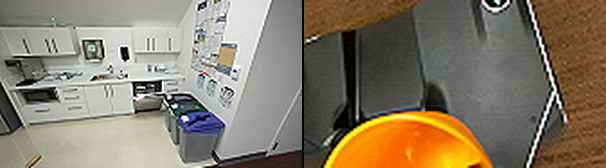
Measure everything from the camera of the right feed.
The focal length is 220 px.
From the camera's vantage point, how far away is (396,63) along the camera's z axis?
0.513 metres

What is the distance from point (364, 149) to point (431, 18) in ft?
1.205

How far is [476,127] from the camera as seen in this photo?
40.7cm

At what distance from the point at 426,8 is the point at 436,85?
0.167 metres

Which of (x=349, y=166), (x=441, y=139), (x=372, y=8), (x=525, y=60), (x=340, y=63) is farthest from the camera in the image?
(x=372, y=8)

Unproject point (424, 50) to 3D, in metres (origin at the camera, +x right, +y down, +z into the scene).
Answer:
(-0.064, -0.069, 0.456)

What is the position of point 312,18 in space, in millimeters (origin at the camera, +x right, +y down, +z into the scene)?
(-536, -248, 819)

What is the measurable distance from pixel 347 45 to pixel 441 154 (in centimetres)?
46.5

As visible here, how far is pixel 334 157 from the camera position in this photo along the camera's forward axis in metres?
0.123

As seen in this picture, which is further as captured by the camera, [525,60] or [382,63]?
[382,63]

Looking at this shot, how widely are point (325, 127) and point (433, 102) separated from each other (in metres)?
0.275

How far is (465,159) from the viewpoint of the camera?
0.170 meters

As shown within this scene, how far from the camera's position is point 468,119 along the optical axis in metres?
0.412

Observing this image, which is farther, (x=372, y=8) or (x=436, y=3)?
(x=372, y=8)

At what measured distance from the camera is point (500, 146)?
1.277 feet

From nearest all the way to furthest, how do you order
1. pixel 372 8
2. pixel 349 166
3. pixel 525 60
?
pixel 349 166
pixel 525 60
pixel 372 8

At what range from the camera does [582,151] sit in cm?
48.7

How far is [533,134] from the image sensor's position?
14.86 inches

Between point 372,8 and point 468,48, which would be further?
point 372,8

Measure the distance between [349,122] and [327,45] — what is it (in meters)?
0.202

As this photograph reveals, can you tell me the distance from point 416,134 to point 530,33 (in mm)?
314

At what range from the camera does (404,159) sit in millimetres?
170

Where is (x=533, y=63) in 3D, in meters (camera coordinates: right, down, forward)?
(0.137, -0.037, 0.394)
